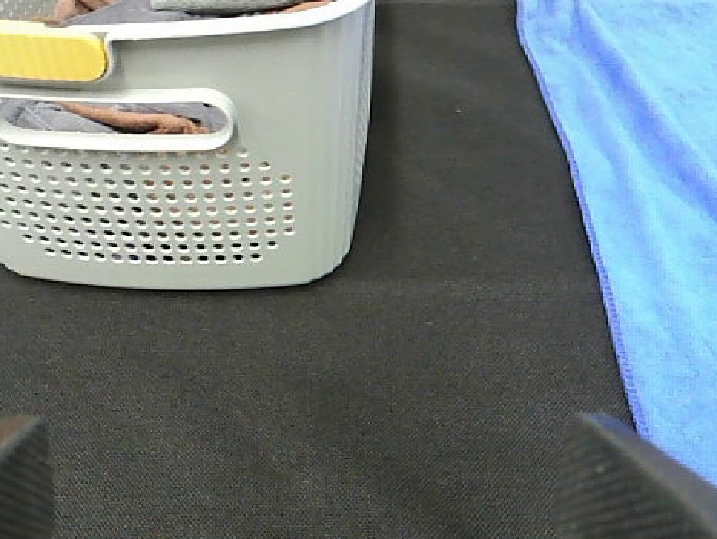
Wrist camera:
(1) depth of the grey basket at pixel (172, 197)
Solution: About 39.8 centimetres from the camera.
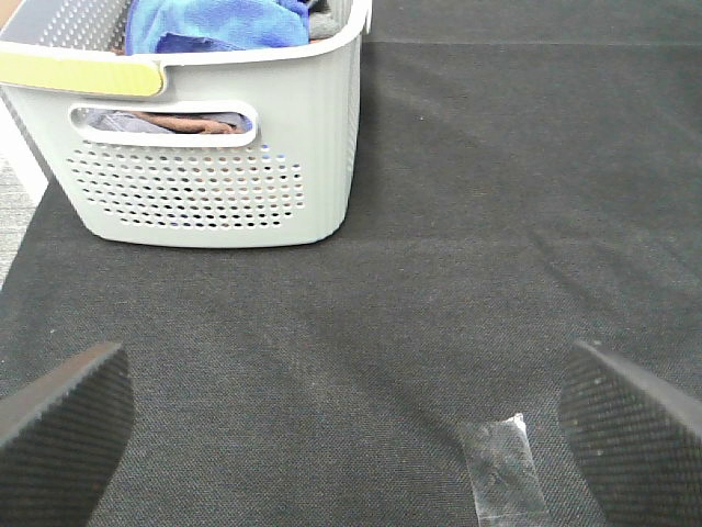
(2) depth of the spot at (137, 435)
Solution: About 36.2 centimetres from the camera.
